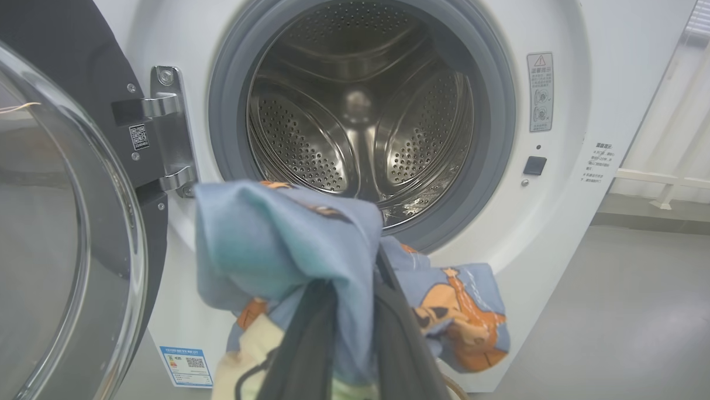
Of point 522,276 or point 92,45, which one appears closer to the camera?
point 92,45

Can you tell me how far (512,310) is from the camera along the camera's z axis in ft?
1.329

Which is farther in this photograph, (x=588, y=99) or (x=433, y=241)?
(x=433, y=241)

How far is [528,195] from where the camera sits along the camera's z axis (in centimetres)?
34.1

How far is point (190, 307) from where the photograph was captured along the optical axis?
0.418m

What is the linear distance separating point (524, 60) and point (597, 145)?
11.8 cm

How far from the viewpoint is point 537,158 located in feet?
1.054

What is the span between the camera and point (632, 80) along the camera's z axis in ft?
0.823

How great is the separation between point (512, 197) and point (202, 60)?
371 millimetres

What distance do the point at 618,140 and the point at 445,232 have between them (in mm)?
206

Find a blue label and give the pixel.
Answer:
[186,365]

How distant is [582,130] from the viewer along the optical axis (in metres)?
0.288

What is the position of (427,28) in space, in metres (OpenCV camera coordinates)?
(0.078, -0.185, 0.313)

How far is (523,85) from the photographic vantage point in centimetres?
28.8

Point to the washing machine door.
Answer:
(58,224)

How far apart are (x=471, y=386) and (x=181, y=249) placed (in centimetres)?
57.4

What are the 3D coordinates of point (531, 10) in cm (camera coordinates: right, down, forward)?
(15.5, -16.7, 24.9)

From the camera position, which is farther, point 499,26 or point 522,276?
point 522,276

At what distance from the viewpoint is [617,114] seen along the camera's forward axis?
0.876 feet
